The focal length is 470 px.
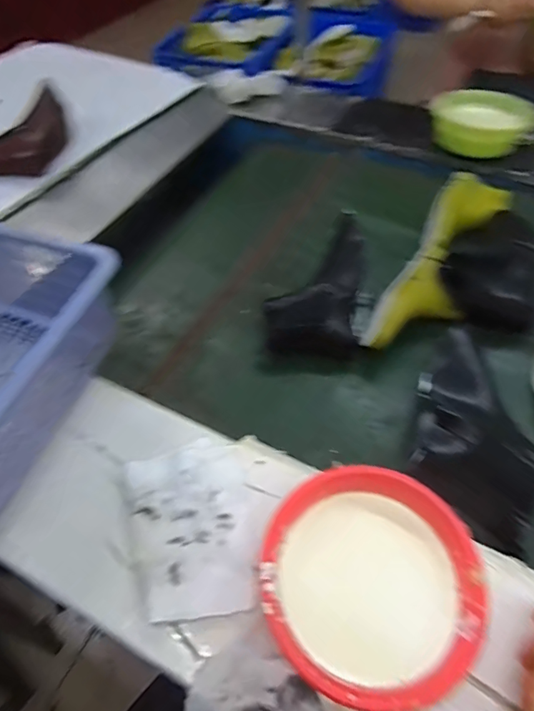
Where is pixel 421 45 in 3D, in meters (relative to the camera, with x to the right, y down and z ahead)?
(0.732, -1.469, 2.176)

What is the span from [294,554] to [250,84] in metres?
1.10

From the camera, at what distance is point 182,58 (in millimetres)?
1752

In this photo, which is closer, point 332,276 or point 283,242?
point 332,276

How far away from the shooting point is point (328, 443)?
0.64 m

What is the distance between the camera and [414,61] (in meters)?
2.20

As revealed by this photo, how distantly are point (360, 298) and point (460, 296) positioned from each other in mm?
146

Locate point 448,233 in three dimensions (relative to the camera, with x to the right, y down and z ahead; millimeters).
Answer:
(307, -207, 784)

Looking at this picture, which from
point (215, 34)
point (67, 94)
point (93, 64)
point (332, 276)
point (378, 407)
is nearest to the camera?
point (378, 407)

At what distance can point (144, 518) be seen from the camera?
0.52 meters

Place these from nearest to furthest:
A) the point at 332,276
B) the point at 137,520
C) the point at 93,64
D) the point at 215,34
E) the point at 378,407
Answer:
the point at 137,520 < the point at 378,407 < the point at 332,276 < the point at 93,64 < the point at 215,34

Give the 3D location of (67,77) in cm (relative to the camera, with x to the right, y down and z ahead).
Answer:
(-46.4, -65.1, 107.1)

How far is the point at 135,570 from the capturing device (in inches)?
19.59

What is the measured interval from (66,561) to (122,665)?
2.587 ft

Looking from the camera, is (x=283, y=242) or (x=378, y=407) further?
(x=283, y=242)

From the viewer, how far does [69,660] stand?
110.7 cm

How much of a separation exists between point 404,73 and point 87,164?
1.92 meters

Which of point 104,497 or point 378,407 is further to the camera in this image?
point 378,407

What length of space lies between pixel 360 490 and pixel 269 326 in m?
0.29

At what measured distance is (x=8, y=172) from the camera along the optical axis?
3.105ft

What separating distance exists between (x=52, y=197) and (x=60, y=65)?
0.43 metres

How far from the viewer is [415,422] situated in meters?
0.61

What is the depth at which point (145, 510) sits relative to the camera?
51.6 cm
